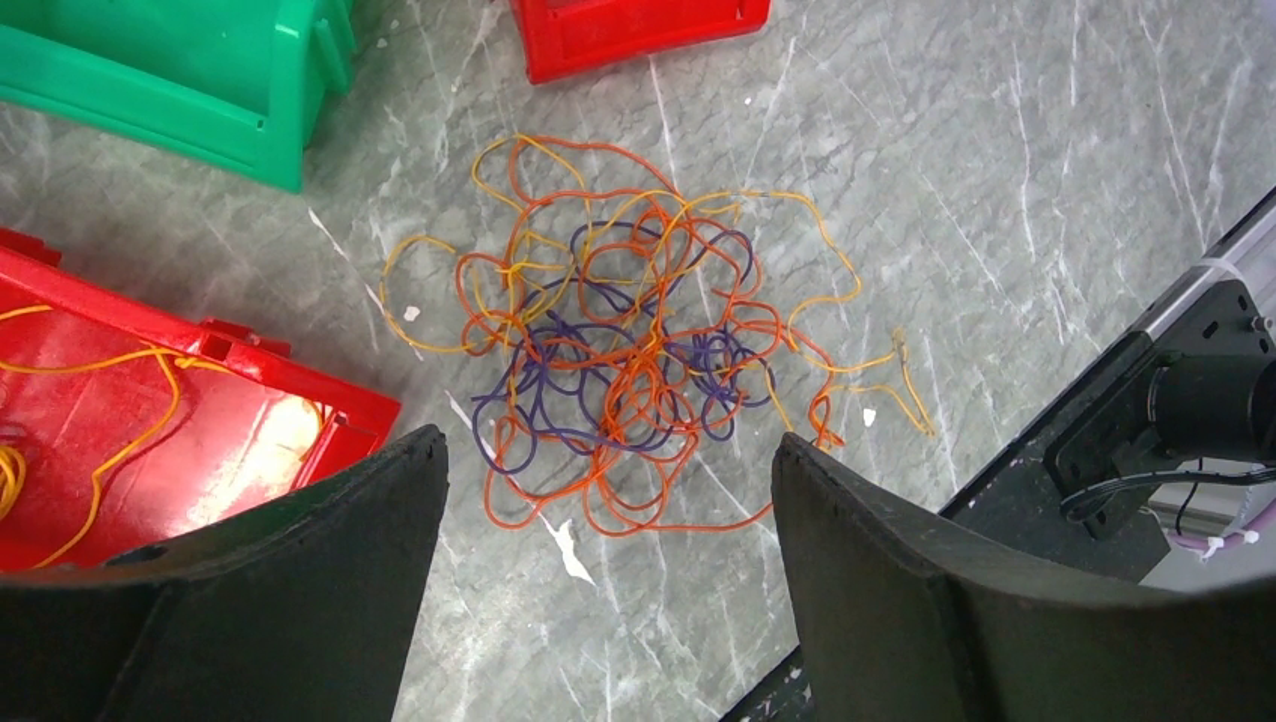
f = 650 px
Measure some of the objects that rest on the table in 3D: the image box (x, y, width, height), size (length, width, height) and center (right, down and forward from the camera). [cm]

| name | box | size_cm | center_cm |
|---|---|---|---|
| orange string | [447, 135, 459, 402] | [21.8, 18.6, 2.5] | [2.5, -0.9, 31.6] |

